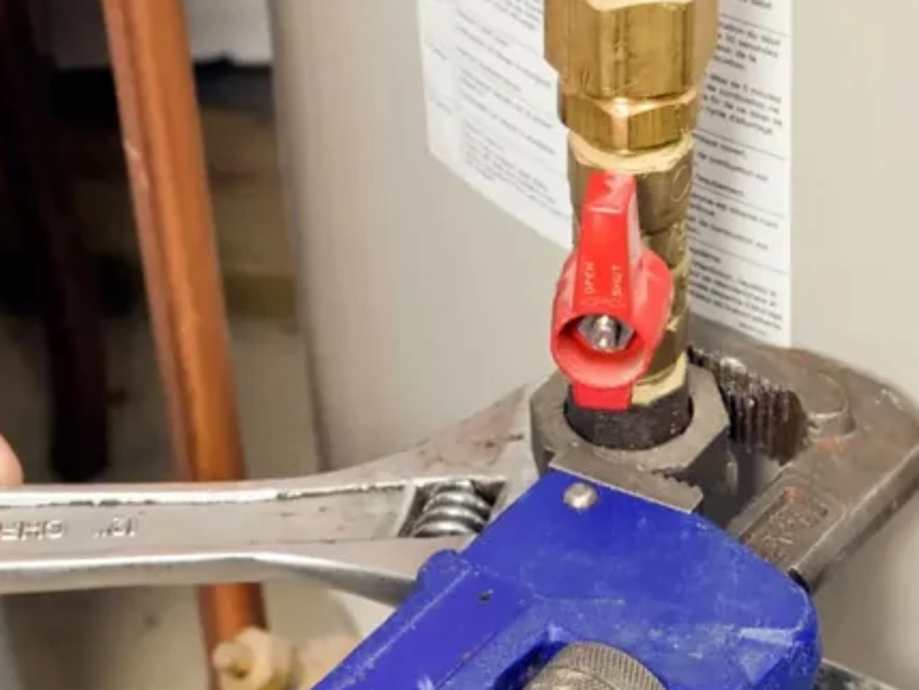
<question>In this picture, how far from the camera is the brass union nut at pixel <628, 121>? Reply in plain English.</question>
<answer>From the viewpoint of this photo, the brass union nut at pixel <628, 121> is 62.7 centimeters away.</answer>
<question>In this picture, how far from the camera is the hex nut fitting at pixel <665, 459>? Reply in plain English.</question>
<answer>From the viewpoint of this photo, the hex nut fitting at pixel <665, 459> is 68.1 centimeters away.</answer>
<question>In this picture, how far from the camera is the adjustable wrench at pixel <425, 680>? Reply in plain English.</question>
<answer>From the viewpoint of this photo, the adjustable wrench at pixel <425, 680> is 64.2 centimeters away.</answer>
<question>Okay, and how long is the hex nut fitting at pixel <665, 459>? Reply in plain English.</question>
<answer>The overall length of the hex nut fitting at pixel <665, 459> works out to 4.6 centimeters.</answer>
